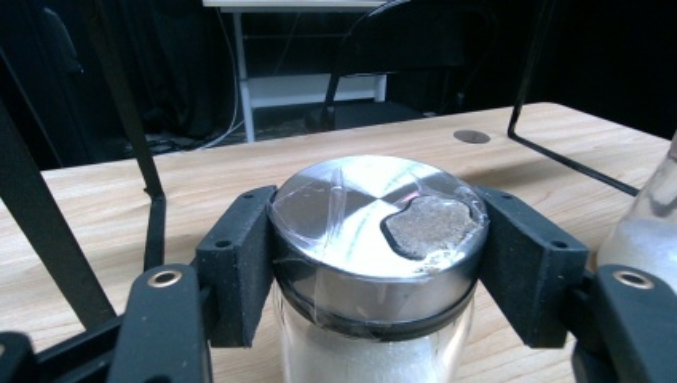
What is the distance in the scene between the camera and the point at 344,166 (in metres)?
0.106

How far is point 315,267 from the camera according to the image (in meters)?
0.070

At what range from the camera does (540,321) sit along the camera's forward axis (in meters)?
0.070

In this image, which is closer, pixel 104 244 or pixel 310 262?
pixel 310 262

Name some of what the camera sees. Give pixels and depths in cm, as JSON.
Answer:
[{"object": "unlabelled steel-capped jar", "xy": [376, 240], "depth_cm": 7.5}]

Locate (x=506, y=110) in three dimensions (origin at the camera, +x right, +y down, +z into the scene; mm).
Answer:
(244, -118, 500)

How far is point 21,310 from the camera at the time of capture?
184mm

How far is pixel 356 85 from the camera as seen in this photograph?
1.745m

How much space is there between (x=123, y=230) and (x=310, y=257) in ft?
0.765

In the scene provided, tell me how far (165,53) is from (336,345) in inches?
78.01

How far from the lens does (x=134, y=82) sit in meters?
1.777

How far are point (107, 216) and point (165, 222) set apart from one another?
51 mm

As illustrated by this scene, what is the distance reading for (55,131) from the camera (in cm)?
113.9

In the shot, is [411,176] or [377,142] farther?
[377,142]

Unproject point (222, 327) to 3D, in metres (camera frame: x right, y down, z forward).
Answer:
(-0.024, 0.028, 0.071)

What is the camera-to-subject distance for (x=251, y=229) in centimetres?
7.5

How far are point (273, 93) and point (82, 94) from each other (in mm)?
768

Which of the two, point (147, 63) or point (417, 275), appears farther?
point (147, 63)
